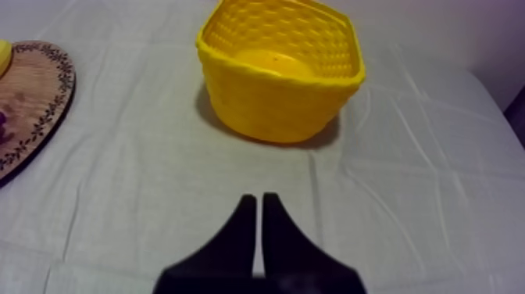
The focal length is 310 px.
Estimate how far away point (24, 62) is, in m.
0.342
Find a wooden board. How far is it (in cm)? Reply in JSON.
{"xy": [35, 94], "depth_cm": 31.2}
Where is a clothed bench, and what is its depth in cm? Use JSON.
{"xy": [407, 180], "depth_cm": 36.3}
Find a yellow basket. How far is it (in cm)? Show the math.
Location: (273, 109)
Edge pixels: (203, 71), (365, 71)
Apparent span = 365 - 203 = 162 px
Real span ≈ 16.5 cm
Distance from the camera = focal length × real span / apparent span = 310 × 16.5 / 162 = 31.6 cm
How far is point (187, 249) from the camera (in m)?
0.250
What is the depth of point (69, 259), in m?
0.212
